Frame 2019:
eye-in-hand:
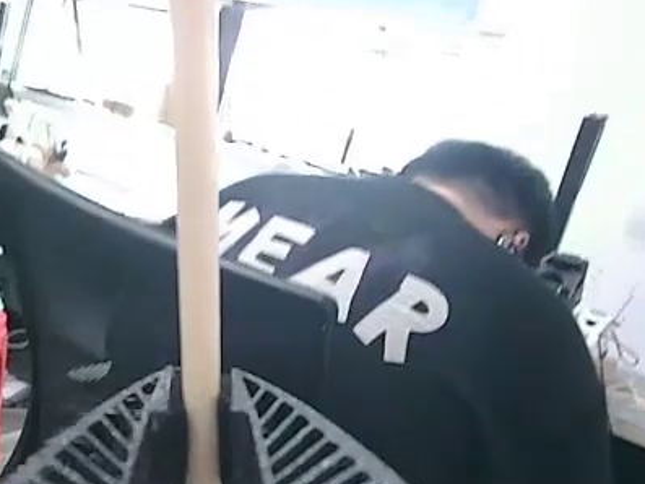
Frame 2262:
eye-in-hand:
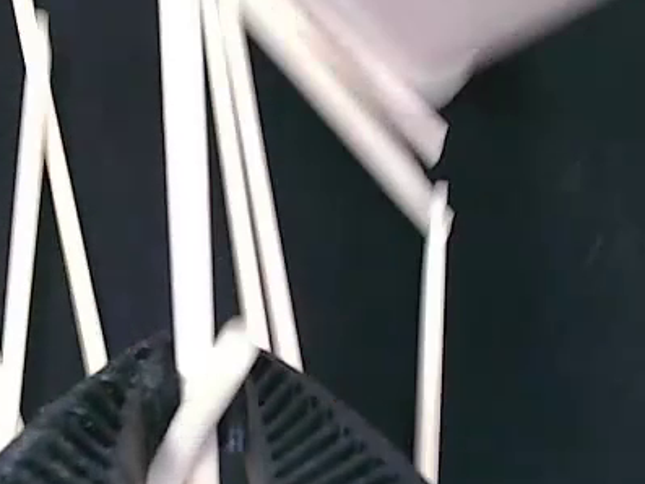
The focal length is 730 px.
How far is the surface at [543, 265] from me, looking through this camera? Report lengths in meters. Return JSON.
{"value_m": 0.26}
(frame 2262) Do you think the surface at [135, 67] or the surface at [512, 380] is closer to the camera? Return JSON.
{"value": "surface at [135, 67]"}
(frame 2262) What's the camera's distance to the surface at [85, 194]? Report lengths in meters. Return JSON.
{"value_m": 0.21}
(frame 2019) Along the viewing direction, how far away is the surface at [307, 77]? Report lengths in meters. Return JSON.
{"value_m": 2.07}
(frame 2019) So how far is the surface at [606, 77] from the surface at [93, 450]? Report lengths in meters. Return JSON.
{"value_m": 1.89}
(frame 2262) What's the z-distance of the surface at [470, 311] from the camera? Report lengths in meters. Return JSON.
{"value_m": 0.25}
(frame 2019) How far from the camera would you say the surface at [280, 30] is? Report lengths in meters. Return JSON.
{"value_m": 2.10}
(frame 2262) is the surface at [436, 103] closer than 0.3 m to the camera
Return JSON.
{"value": true}
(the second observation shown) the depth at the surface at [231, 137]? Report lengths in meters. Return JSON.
{"value_m": 0.22}
